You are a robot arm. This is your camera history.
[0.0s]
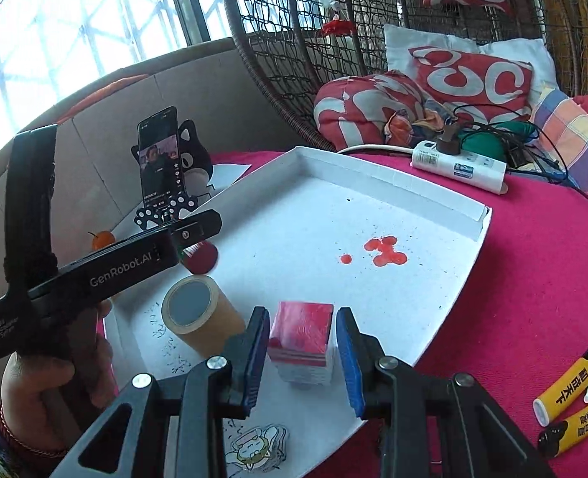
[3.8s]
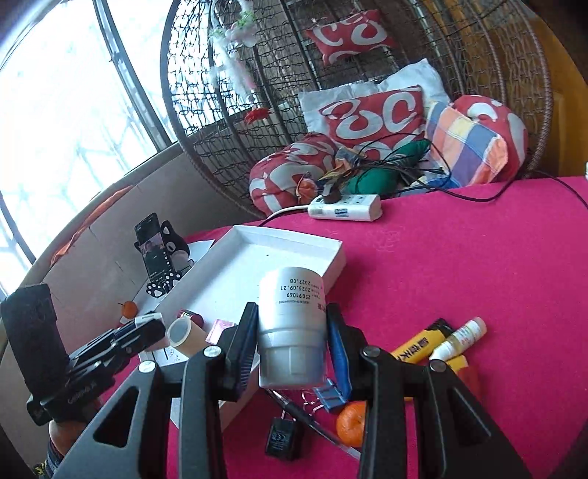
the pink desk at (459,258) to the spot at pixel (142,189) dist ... 75.6 centimeters
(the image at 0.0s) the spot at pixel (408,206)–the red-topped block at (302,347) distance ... 18.9 centimeters
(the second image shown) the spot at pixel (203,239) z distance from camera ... 57.7 centimeters
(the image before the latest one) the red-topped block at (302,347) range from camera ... 12.2 centimeters
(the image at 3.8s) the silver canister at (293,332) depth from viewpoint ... 9.6 centimeters
